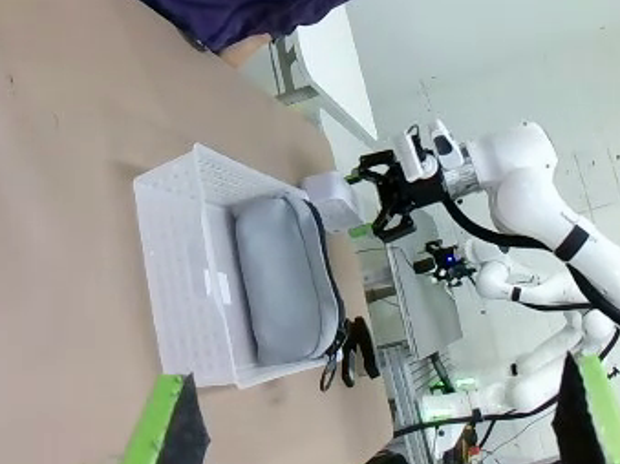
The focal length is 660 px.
For the point at (469, 428) versus the point at (160, 156), closer to the camera is the point at (160, 156).
The z-distance from the camera to the point at (388, 77) is 360 cm.
Along the camera's viewing axis, the point at (423, 437) is 193 cm out.
The point at (117, 30) has a depth from the camera of 62 cm.
Relative to the camera, the point at (366, 391) sits at a depth of 111 cm.
The photo places the point at (17, 300) at a depth of 42 cm.
The point at (17, 300) lies at a distance from the point at (469, 428) of about 207 cm.
